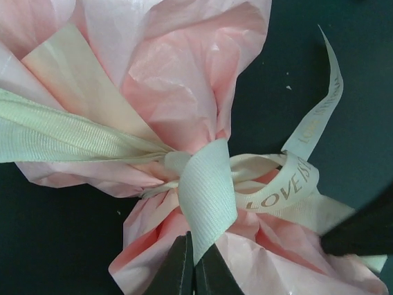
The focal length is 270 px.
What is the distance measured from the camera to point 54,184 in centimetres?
13.9

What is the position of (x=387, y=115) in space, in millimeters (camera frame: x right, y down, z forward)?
(246, -41, 351)

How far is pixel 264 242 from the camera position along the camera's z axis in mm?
133

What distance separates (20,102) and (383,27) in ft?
1.718

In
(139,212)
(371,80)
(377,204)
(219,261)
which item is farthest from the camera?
(371,80)

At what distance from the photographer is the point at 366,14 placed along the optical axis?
429 millimetres

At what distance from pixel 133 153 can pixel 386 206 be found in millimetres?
114

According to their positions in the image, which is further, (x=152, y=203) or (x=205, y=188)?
(x=152, y=203)

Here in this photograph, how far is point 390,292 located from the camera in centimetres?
24.4

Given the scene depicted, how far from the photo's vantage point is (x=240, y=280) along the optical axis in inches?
3.89

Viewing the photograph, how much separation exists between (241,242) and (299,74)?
0.805 ft

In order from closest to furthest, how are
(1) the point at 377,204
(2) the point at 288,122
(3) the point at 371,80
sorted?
1. (1) the point at 377,204
2. (2) the point at 288,122
3. (3) the point at 371,80

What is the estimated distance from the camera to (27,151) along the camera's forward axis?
0.116 m

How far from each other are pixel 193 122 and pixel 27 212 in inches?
4.10

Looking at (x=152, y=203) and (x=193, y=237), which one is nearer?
(x=193, y=237)

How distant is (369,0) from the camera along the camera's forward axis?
1.480ft

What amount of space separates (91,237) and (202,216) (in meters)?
0.097

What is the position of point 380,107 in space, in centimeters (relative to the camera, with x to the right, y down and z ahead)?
(23.6, -5.1, 34.9)

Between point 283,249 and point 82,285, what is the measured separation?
4.33 inches

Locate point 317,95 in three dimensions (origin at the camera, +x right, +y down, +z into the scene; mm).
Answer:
(133, -57, 299)

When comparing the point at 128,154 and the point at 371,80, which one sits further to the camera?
the point at 371,80

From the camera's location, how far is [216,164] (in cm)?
9.7

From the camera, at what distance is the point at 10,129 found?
116 millimetres
